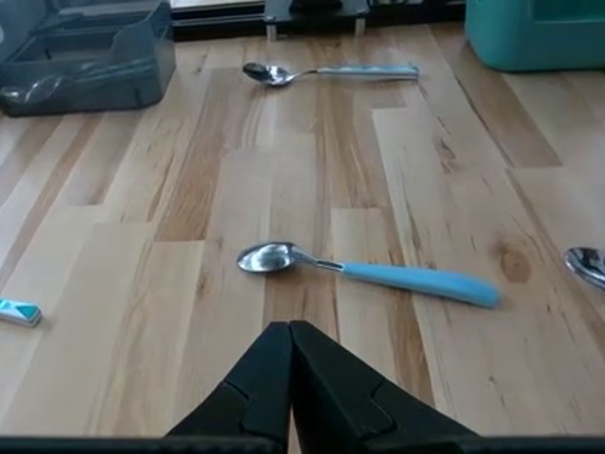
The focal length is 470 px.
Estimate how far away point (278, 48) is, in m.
0.549
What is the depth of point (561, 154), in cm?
35.6
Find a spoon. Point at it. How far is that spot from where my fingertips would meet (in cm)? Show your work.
Where the fingertips would meet: at (293, 344), depth ≈ 11.0 cm
Spoon: at (268, 257), depth ≈ 30.1 cm
Forward = object depth - fingertip depth = 30.1 - 11.0 = 19.1 cm
Right of the fingertips ≈ 0.1 cm
Down from the fingertips ≈ -2.2 cm
Distance = √(forward² + right² + down²) = √(19.1² + 0.1² + (-2.2)²) = 19.2 cm
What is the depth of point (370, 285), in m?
0.284
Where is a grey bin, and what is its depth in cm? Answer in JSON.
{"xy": [43, 45], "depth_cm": 57.8}
